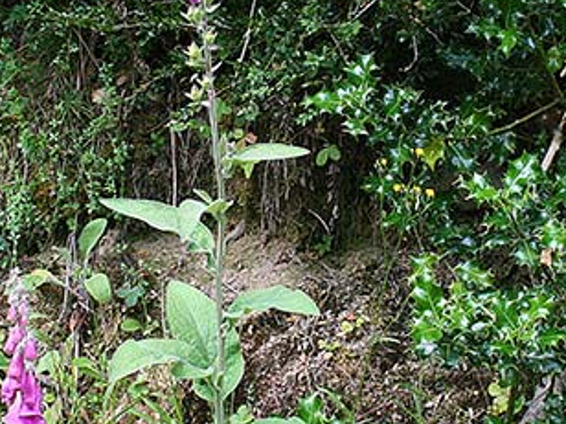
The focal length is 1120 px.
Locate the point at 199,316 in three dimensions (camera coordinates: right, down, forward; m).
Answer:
(-0.16, 0.20, 2.19)

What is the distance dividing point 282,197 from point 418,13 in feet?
2.44

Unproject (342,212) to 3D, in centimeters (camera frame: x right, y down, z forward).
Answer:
(16, 0, 306)

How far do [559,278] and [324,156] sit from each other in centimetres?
89

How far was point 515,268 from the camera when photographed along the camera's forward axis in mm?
2791

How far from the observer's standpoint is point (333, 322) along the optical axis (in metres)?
2.95

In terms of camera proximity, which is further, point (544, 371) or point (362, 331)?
point (362, 331)

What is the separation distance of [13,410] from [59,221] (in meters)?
1.45

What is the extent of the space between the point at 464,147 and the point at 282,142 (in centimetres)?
69

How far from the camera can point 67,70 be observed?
323 cm

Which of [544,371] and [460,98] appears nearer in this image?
[544,371]

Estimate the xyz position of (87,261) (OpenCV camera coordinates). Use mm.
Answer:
(-547, 138, 3129)

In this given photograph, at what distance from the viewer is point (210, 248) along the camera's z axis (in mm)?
2067

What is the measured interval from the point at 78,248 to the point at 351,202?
0.78 m

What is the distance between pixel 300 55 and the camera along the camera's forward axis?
2.79 m

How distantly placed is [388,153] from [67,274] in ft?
3.76

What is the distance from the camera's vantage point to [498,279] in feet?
9.01

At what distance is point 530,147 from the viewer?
2.76m

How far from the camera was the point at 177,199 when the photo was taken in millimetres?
3175

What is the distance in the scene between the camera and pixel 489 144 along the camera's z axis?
2.43 m
